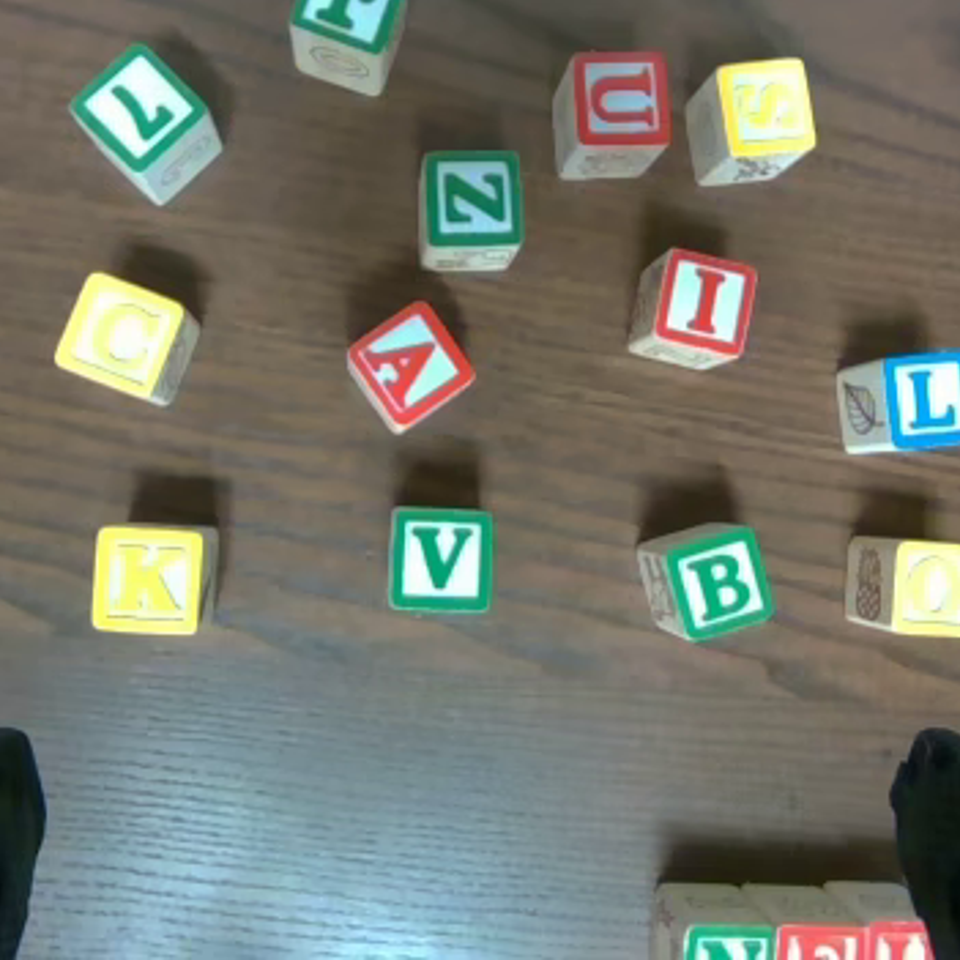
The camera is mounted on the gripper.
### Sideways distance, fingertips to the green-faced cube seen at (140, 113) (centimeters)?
About 9.4 centimeters left.

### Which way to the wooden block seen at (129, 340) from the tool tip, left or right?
Pretty sure it's left.

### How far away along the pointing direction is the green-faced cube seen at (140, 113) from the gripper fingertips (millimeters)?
Approximately 211 millimeters.

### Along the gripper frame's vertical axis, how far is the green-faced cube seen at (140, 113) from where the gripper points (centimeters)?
Move the gripper 5.1 centimeters up.

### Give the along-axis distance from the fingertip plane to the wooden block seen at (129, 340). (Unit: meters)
0.179 meters ahead.

